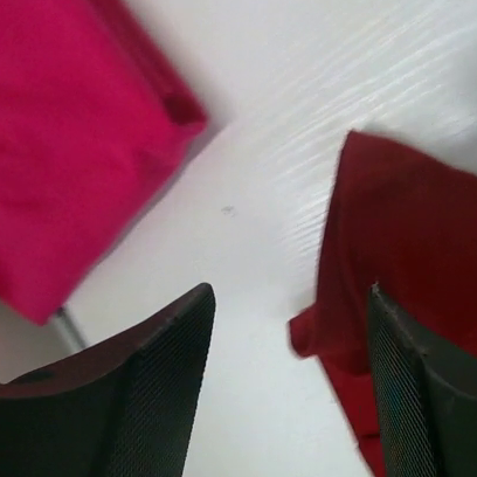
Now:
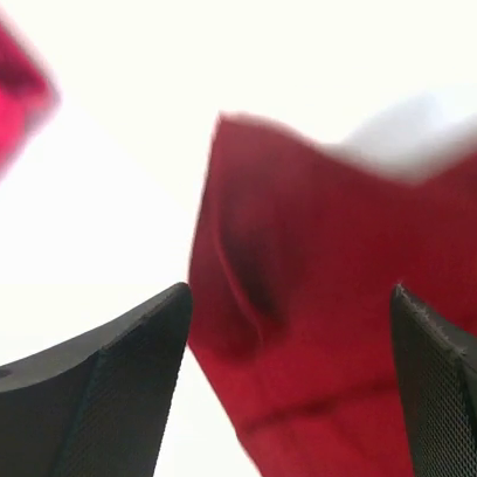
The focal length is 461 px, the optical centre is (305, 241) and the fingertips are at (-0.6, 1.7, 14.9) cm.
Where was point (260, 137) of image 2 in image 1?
[385, 147]
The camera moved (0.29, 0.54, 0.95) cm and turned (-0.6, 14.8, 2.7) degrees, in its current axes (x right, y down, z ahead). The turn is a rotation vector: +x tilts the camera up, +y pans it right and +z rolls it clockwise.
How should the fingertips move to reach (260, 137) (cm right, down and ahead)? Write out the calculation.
In image 1: (385, 147)
Lens distortion: small
Without the rotation = (385, 147) rotated by (0.6, -14.8, -2.7) degrees = (261, 142)
Parallax in y = 142 - 137 = 5 px, too small to triangulate
Depth by eye ≈ 19.5 cm
Right of the camera = (x - centre x) * depth / focal length = (260 - 305) * 19.5 / 461 = -1.9 cm
Down from the camera = (y - centre y) * depth / focal length = (137 - 241) * 19.5 / 461 = -4.4 cm
From the fingertips = (right, down, depth) - fingertips = (-1.9, -4.4, 19.5) - (-0.6, 1.7, 14.9) = (-1.3, -6.1, 4.6) cm
Between the fingers? no
